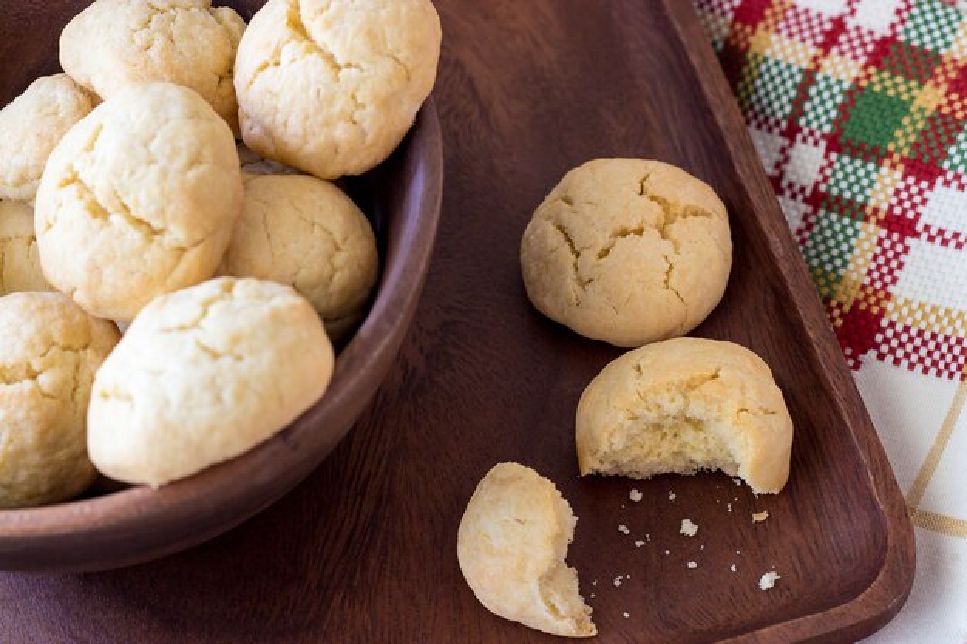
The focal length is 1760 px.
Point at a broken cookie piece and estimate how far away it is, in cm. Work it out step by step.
Location: (686, 414)
Opposite edges: (578, 410), (791, 420)
Apparent size = √((791 − 578)² + (420 − 410)²) = 213 px
True size ≈ 4.7 cm
Distance = focal length × true size ÷ apparent size = 1760 × 4.7 ÷ 213 = 38.8 cm
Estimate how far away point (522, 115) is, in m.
0.45
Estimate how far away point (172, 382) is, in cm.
32.0
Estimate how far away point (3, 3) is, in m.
0.41
